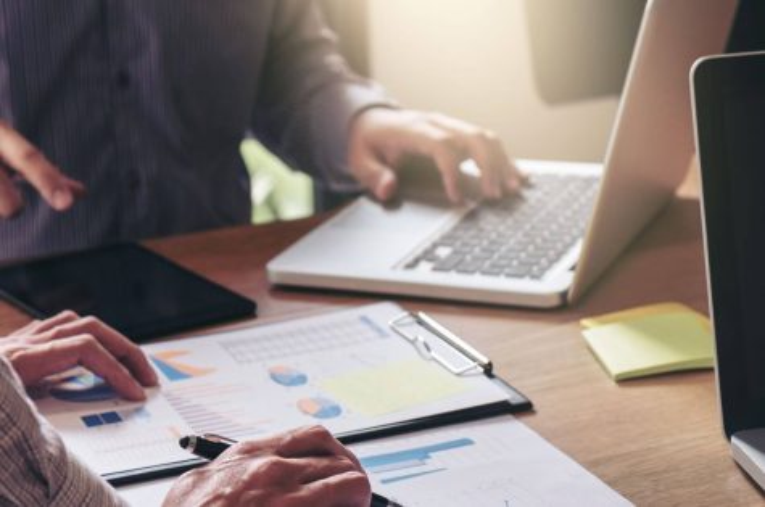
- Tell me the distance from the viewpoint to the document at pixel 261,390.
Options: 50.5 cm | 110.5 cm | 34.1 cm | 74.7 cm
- 110.5 cm
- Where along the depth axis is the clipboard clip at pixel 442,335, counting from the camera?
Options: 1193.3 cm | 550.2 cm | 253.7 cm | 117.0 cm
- 117.0 cm
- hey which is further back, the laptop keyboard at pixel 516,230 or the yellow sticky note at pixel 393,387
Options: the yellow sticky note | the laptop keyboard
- the laptop keyboard
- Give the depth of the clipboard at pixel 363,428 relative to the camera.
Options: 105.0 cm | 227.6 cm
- 105.0 cm
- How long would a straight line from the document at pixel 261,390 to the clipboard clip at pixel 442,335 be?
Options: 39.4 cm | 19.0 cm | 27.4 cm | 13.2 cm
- 13.2 cm
